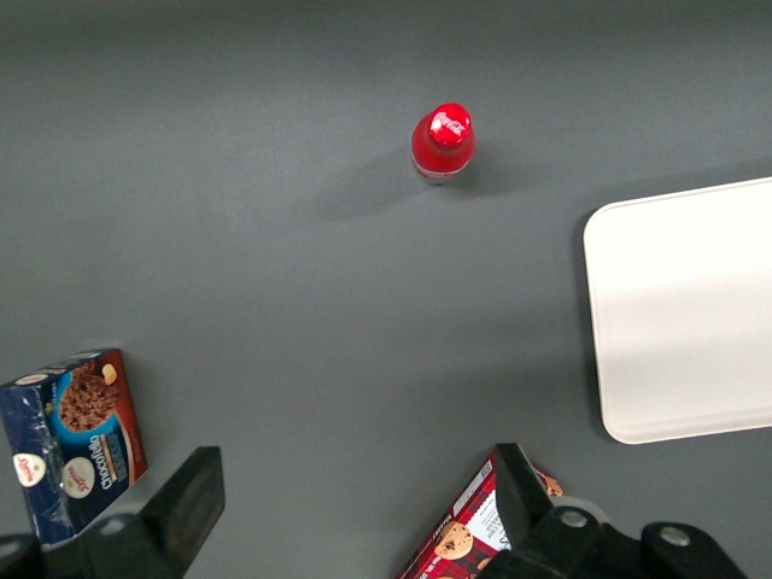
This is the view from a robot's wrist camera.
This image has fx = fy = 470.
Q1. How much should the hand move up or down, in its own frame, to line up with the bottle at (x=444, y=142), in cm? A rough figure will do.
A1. Up by 13 cm.

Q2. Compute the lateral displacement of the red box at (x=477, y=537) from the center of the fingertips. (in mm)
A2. Right by 110 mm.

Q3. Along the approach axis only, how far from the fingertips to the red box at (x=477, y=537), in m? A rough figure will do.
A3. Around 0.30 m.

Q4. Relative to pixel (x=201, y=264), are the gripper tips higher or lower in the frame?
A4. Lower.

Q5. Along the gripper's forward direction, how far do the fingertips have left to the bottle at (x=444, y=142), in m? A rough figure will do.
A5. Around 0.19 m.

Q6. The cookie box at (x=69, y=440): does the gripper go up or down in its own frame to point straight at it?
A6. Down.

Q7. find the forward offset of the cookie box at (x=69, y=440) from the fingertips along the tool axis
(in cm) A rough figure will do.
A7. Around 28 cm.

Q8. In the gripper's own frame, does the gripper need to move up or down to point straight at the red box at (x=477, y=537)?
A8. Down.

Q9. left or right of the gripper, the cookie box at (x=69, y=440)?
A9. Left.

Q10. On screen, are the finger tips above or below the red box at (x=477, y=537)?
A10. Above.

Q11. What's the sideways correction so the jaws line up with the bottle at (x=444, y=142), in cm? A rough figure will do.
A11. Right by 5 cm.

